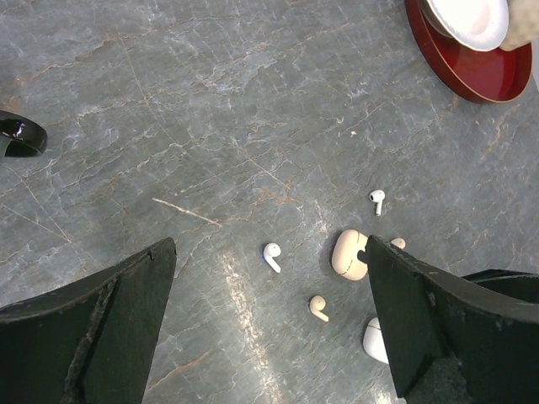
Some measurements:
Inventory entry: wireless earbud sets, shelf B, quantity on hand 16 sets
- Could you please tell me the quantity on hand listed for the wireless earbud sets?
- 16 sets
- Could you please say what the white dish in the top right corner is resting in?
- The white dish is resting in a round, dark red tray.
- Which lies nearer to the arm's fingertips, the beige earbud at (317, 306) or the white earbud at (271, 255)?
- The white earbud.
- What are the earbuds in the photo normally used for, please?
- They are normally used for listening to audio, such as music or calls.
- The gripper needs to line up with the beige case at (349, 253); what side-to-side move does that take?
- 8 cm right.
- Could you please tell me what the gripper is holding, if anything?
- The gripper's jaws are open and it does not appear to be holding anything.
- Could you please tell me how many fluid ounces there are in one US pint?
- There are 16 US fluid ounces in one US pint.
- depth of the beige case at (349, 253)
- 36 cm.
